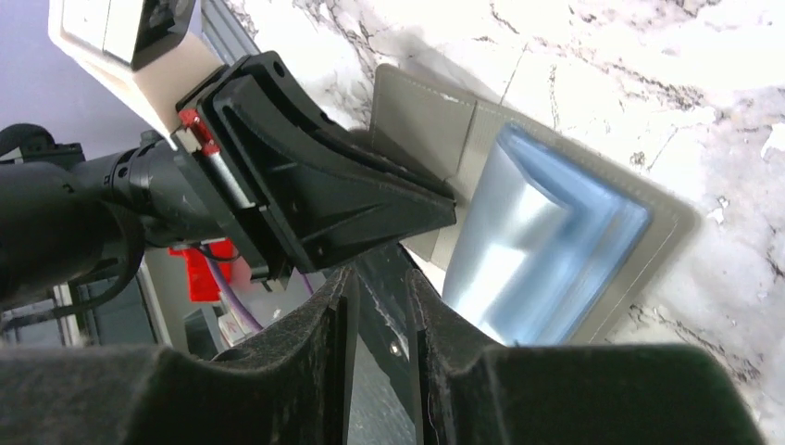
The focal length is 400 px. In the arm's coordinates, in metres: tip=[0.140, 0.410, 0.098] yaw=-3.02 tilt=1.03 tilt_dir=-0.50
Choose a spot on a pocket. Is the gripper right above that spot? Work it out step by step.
Pocket: at (546, 241)
Going straight down, the gripper lands at: (490, 237)
Offset right in the picture ≈ 0.025 m
Offset up in the picture ≈ 0.005 m
Picture right, in the arm's axes = (cos(yaw), sin(yaw)) = (cos(-3.02), sin(-3.02)) = (-0.993, -0.121)
Picture up, in the arm's axes = (-sin(yaw), cos(yaw)) = (0.121, -0.993)
Move = offset right × picture right + offset up × picture up = 0.025 × (-0.993, -0.121) + 0.005 × (0.121, -0.993) = (-0.024, -0.008) m
Goal = tip + move = (0.140, 0.410) + (-0.024, -0.008) = (0.116, 0.402) m
Distance to move = √((-0.024)² + (-0.008)²) = 0.025 m
Lined up (within 0.02 m)? 0.025 ≥ 0.02, so no
